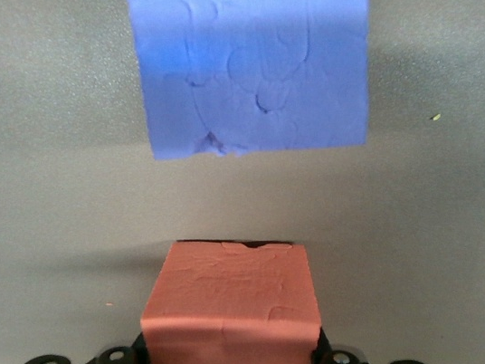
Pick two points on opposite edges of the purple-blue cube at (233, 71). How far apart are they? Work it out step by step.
Real span ~ 6.0 cm
Endpoints: (139, 71), (366, 71)
Apparent span = 366 - 139 = 227 px
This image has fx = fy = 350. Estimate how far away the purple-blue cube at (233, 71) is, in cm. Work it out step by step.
Depth = focal length * real span / apparent span = 350 * 6.0 / 227 = 9.3 cm
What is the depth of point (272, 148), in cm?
9.9
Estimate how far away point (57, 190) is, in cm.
16.1
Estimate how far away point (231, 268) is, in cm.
14.6
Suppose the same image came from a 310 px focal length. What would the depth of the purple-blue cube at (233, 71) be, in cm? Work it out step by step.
Depth = focal length * real span / apparent span = 310 * 6.0 / 227 = 8.2 cm
